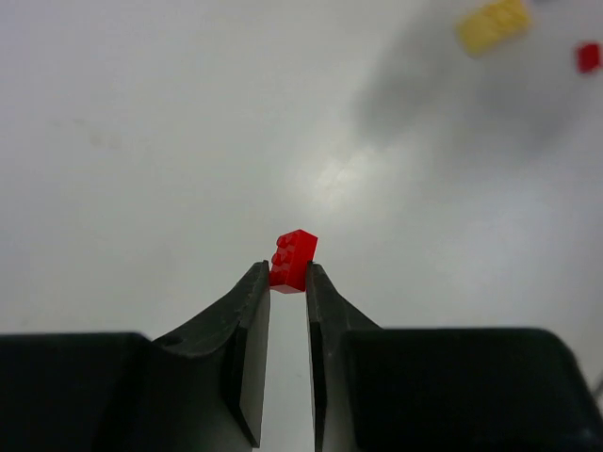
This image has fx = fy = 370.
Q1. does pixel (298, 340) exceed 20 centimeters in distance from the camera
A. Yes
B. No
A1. A. Yes

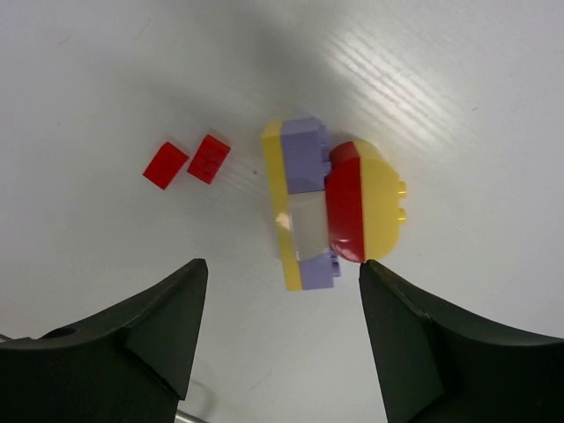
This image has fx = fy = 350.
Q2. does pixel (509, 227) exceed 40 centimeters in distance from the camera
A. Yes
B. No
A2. B. No

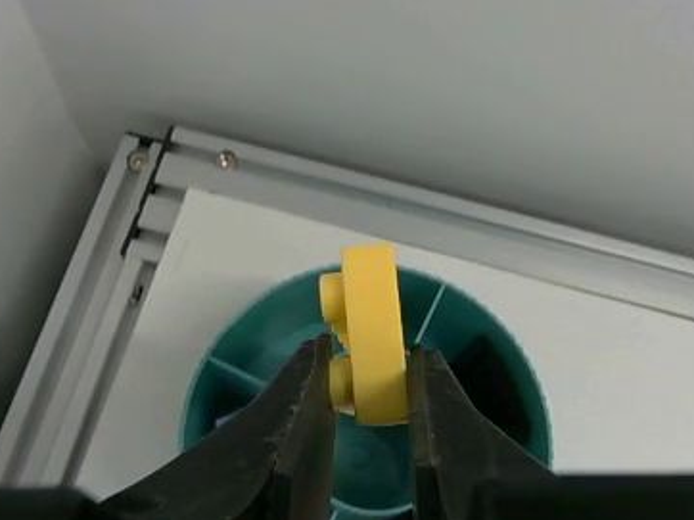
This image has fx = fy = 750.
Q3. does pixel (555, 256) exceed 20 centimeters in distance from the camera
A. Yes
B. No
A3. A. Yes

